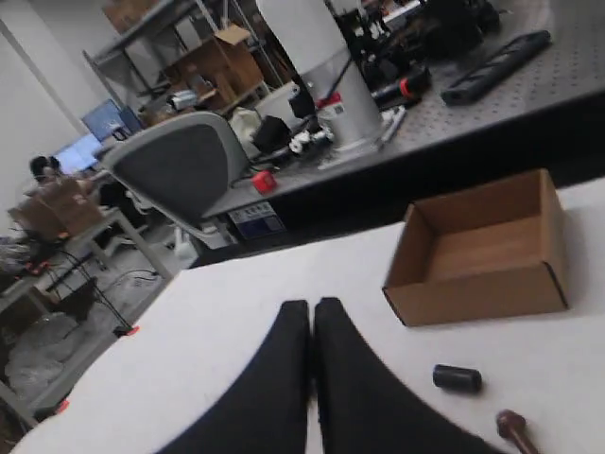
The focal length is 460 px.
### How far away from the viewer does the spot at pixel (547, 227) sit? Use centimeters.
39.7

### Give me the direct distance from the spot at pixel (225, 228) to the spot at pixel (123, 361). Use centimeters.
33.8

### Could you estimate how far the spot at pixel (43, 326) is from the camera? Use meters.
2.391

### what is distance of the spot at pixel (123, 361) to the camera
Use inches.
28.1

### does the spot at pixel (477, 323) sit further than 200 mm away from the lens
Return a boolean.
true

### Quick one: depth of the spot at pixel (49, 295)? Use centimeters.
256.6

